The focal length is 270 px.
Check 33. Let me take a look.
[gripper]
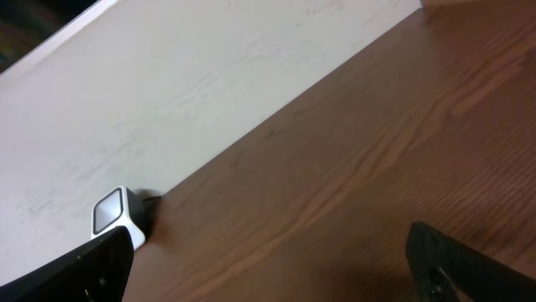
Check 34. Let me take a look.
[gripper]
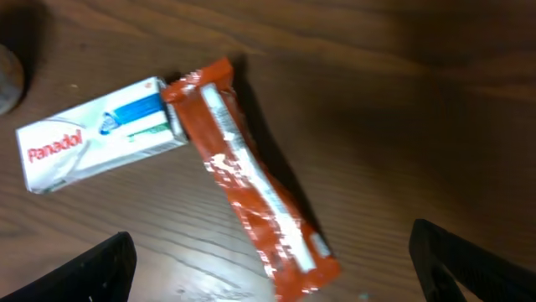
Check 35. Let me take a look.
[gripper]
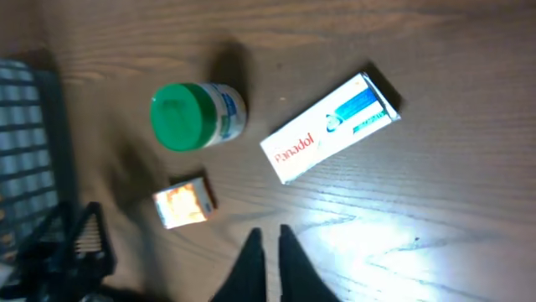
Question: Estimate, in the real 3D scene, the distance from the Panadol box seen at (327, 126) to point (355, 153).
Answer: 4.5cm

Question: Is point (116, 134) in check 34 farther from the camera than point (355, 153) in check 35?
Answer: no

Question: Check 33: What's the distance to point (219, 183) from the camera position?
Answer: 51.8cm

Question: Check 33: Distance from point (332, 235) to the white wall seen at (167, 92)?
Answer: 42.7cm

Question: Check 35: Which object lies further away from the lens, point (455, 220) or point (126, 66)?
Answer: point (126, 66)

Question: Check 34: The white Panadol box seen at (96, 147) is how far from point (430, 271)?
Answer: 21.3cm

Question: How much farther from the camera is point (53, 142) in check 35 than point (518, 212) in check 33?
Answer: 24.3cm

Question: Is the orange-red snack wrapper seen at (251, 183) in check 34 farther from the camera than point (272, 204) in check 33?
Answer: no

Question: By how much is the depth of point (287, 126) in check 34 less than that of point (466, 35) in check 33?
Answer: 21.7cm

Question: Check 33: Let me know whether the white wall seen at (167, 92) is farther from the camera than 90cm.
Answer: no

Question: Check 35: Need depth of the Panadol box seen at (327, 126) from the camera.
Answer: 25.2cm

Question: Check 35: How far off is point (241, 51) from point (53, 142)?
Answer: 37.4cm

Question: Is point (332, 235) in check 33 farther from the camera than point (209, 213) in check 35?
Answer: no

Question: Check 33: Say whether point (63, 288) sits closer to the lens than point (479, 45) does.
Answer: yes

